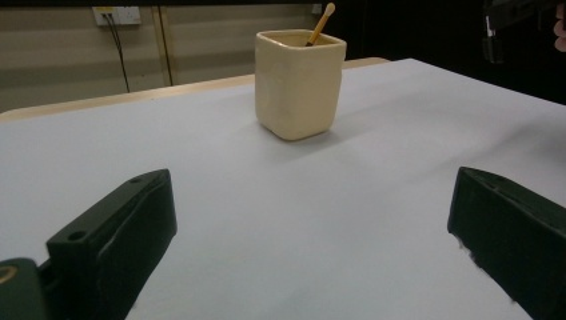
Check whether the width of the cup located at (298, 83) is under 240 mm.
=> yes
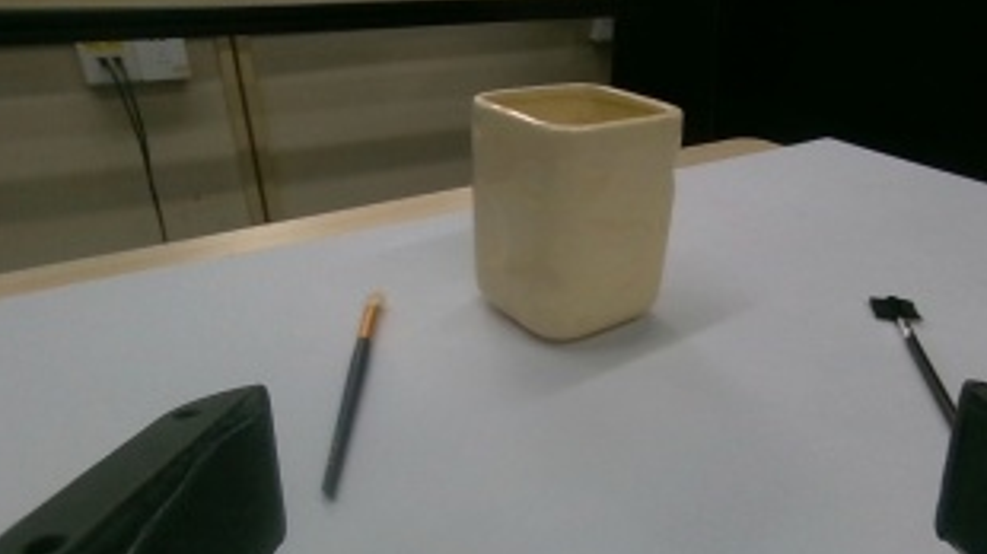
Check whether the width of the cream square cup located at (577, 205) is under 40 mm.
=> no
